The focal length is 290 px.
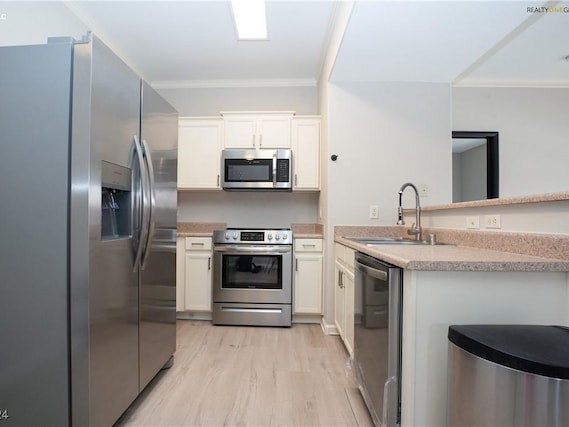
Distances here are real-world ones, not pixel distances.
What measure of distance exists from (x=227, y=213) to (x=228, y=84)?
62.0 inches

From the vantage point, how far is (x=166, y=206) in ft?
5.84

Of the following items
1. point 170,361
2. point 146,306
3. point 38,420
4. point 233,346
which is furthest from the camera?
point 233,346

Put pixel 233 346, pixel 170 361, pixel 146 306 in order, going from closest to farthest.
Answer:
pixel 146 306 < pixel 170 361 < pixel 233 346

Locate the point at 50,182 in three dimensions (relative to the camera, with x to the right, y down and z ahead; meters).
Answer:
(-0.96, -0.13, 1.12)

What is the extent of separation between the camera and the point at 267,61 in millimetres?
3034

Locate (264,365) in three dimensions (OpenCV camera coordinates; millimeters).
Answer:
(-148, 1090, 2042)

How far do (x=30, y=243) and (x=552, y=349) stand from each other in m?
1.83

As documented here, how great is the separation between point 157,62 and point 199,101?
1.99 ft

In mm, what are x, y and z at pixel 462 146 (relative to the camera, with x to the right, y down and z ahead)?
(1934, -732, 3208)

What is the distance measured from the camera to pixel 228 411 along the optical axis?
1.53m

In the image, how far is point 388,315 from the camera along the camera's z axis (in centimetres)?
118

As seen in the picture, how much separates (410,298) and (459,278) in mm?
203

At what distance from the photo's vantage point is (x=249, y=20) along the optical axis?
7.94 ft

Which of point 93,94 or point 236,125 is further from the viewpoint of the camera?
point 236,125

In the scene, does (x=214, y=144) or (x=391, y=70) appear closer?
(x=391, y=70)

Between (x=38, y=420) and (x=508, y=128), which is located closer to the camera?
(x=38, y=420)

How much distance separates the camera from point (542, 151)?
3.14 m

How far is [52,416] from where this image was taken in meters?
1.12

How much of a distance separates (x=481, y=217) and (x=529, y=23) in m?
1.52

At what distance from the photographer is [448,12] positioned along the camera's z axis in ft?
5.93

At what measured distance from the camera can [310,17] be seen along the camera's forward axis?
93.4 inches

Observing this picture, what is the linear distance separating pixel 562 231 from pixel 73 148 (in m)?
1.97
